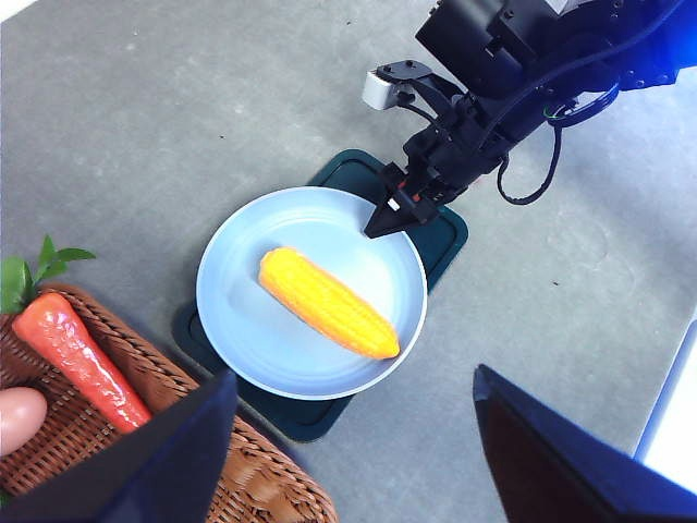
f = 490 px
Q1. how long is the orange-yellow corn at x=327, y=301
A1. ~13.9 centimetres

Q2. Width across the orange-yellow corn at x=327, y=301, please.
A2. ~4.5 centimetres

Q3. What distance separates the wicker basket at x=261, y=479 from the camera?
A3. ~35.6 centimetres

Q4. Hey, which is nearer the camera, the pinkish-brown egg at x=17, y=420 or the light-blue plate at x=252, y=326?
A4. the pinkish-brown egg

